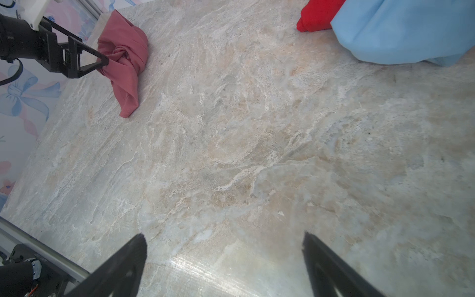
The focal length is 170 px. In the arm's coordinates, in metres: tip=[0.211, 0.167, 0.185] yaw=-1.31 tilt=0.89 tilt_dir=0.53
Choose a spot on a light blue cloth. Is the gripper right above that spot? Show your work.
Light blue cloth: pixel (388, 31)
Spot straight below the gripper: (262, 227)
Gap right in the picture: about 0.194 m
Gap up in the picture: about 0.227 m
Picture right, in the arm's axes = (cos(yaw), sin(yaw)) = (cos(-1.31), sin(-1.31)) = (0.258, -0.966)
Picture up, in the arm's axes = (-sin(yaw), cos(yaw)) = (0.966, 0.258)
Move = gap right * picture right + gap up * picture up = 0.194 * (0.258, -0.966) + 0.227 * (0.966, 0.258) = (0.269, -0.129) m
New position = tip + move = (0.211, 0.167) + (0.269, -0.129) = (0.480, 0.038) m
Distance to move = sqrt(0.269^2 + (-0.129)^2) = 0.298 m
Lined up (within 0.02 m)? 0.298 >= 0.02, so no
